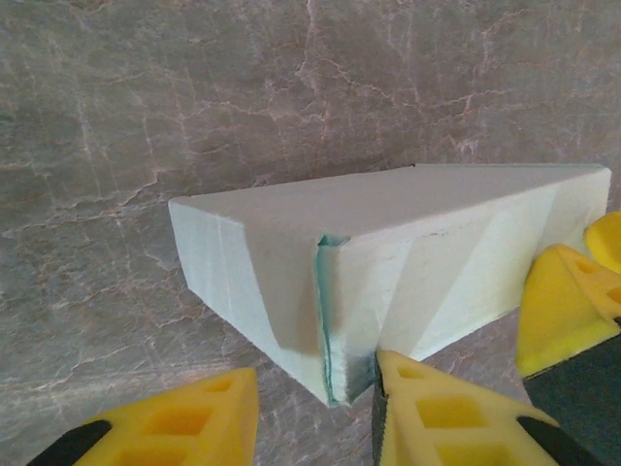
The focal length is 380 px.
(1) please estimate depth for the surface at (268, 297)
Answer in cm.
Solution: 10
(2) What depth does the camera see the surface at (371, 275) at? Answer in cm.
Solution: 8
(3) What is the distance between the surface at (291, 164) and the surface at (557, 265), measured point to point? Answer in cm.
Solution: 12
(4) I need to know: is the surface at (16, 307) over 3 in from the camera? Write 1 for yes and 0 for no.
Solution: 1
